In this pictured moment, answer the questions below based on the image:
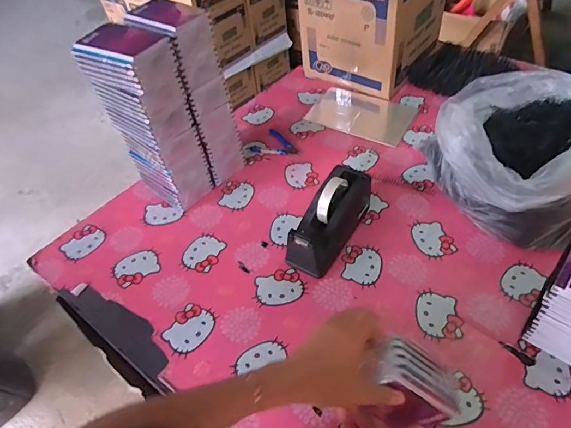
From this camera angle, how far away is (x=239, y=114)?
3.632 feet

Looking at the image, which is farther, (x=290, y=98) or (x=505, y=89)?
(x=290, y=98)

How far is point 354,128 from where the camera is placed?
3.858 feet

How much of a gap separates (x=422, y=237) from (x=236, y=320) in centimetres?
37.7

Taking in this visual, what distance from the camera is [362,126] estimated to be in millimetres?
1165

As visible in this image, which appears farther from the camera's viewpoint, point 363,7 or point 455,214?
point 363,7

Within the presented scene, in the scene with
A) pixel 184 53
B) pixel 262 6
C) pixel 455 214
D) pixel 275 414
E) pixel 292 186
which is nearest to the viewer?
pixel 275 414

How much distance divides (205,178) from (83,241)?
273 millimetres

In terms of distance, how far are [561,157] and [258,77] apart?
221.9cm

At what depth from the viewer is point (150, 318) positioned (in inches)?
28.26

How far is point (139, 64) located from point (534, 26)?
222.0cm

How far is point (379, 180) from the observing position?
88.5 centimetres

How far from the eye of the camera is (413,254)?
0.740 metres

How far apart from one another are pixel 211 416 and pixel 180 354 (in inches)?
10.32

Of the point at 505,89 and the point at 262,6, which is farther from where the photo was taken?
the point at 262,6

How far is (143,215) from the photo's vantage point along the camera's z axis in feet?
2.926

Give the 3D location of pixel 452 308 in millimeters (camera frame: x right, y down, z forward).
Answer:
(278, 158, 657)

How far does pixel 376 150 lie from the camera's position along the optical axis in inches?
37.24

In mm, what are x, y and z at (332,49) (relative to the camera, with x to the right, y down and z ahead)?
(131, -450, 1103)

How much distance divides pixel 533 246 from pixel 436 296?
8.20 inches

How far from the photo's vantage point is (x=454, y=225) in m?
0.771

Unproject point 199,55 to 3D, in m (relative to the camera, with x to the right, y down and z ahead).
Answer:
(-0.155, -0.288, 0.747)

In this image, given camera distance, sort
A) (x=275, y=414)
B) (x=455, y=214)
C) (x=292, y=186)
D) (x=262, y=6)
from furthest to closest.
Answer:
1. (x=262, y=6)
2. (x=292, y=186)
3. (x=455, y=214)
4. (x=275, y=414)
